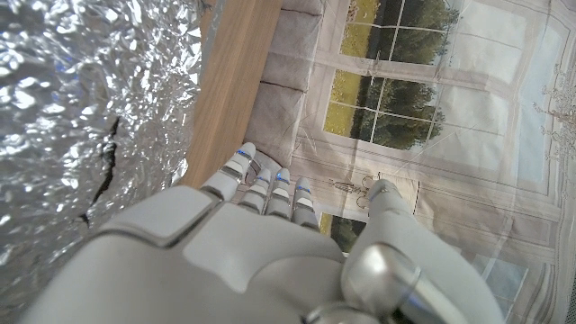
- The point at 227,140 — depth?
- 15.4 inches
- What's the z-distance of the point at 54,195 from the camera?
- 4.1 inches
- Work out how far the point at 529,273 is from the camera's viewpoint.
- 18.5 inches
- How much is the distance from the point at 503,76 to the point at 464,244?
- 14.7 inches
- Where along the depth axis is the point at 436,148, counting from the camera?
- 19.1 inches
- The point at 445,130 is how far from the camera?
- 18.7 inches
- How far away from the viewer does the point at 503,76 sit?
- 18.2 inches
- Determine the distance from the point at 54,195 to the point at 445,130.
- 24.5 inches
